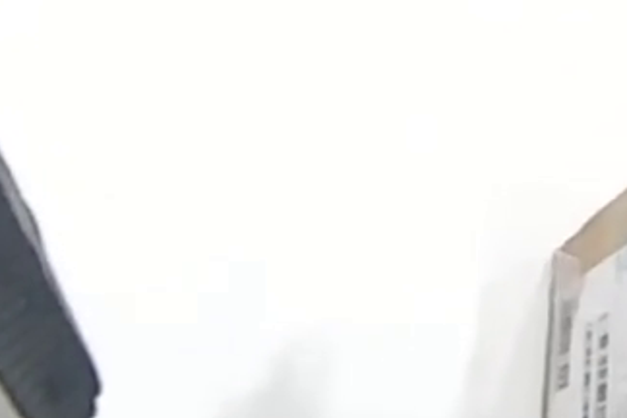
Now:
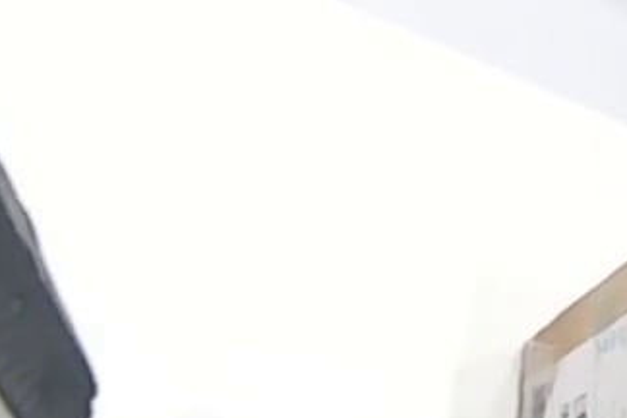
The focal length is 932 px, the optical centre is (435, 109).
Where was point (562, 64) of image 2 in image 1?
out of view
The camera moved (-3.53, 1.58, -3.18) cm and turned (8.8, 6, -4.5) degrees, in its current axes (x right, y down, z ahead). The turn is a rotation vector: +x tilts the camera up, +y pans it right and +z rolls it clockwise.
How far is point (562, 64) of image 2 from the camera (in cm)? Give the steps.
In image 1: out of view, so can't triangulate
Depth by eye ≈ 149.2 cm
